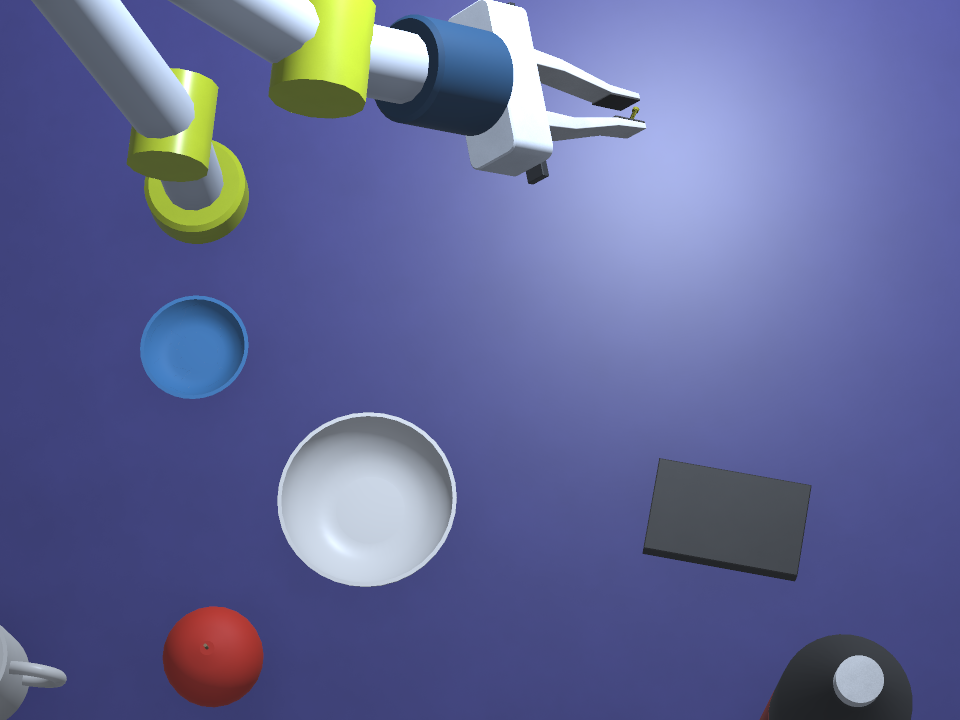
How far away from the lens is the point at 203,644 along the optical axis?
1805mm

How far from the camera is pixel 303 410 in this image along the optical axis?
75.95 inches

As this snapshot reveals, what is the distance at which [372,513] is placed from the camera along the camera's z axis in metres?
1.898

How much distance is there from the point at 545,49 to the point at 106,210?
38.0 cm

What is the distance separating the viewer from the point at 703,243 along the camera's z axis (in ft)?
6.438

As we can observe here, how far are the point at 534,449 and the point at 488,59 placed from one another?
1.345 feet

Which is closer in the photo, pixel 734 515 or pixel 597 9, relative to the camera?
pixel 734 515

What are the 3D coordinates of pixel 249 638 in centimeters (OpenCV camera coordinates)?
(-17.0, 20.6, 181.9)

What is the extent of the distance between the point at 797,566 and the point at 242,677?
0.424 metres

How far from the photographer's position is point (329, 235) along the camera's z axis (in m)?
1.973

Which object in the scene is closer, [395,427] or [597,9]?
[395,427]

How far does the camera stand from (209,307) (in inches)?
76.46

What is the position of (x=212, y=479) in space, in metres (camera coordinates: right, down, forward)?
(-0.208, 0.093, 1.914)

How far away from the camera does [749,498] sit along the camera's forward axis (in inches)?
73.92

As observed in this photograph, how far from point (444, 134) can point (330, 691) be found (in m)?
0.461

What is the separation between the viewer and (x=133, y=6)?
203.8 centimetres
